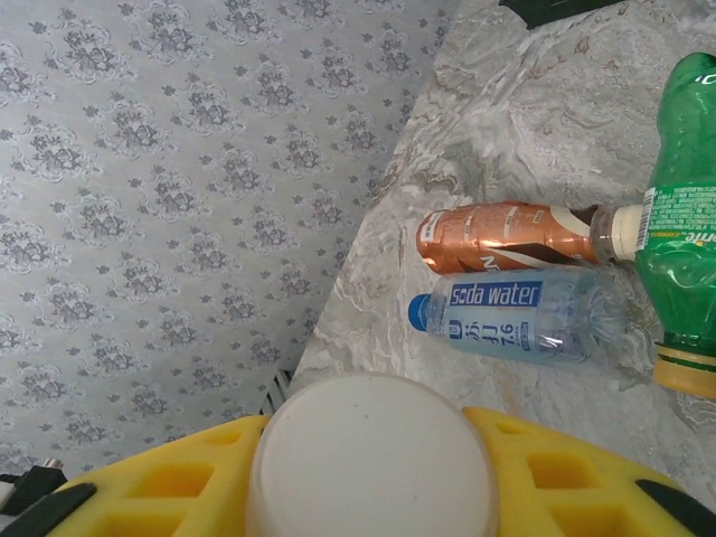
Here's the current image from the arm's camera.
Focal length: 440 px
(1) To pick up the blue-labelled bottle at 548,316, how wide is it across (centimetres)? Number only.
Solution: 5.4
(2) Along whichever side is longest, how long is the blue-labelled bottle at 548,316 (centimetres)? Number only.
Solution: 15.8
(3) The white cap at 366,455 or the green bottle at 677,226, which one's closer?
Solution: white cap
